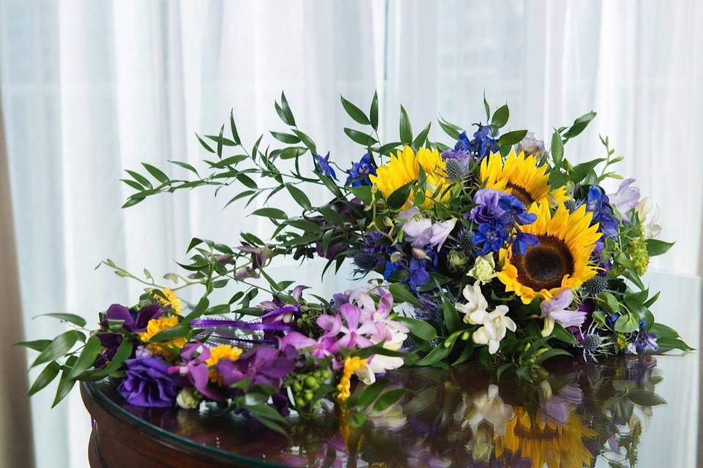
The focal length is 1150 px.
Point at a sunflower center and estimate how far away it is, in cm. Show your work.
Location: (545, 264)
Opposite edges: (518, 280), (568, 248)
Apparent size = sqrt((568 - 518)^2 + (280 - 248)^2) = 59 px
Physical size: about 6.3 cm
Depth = focal length * physical size / apparent size = 1150 * 6.3 / 59 = 122.8 cm
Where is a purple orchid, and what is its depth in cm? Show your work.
Location: (259, 366)
Opposite edges: (219, 372), (296, 360)
Apparent size = sqrt((296 - 219)^2 + (372 - 360)^2) = 78 px
Physical size: about 7.2 cm
Depth = focal length * physical size / apparent size = 1150 * 7.2 / 78 = 106.2 cm
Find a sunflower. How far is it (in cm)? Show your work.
Location: (551, 254)
Opposite edges: (515, 292), (590, 213)
Apparent size = sqrt((590 - 515)^2 + (292 - 213)^2) = 109 px
Physical size: about 11.7 cm
Depth = focal length * physical size / apparent size = 1150 * 11.7 / 109 = 123.4 cm
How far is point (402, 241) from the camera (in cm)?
123.8
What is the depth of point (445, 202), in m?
1.24
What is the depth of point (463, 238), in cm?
122.2
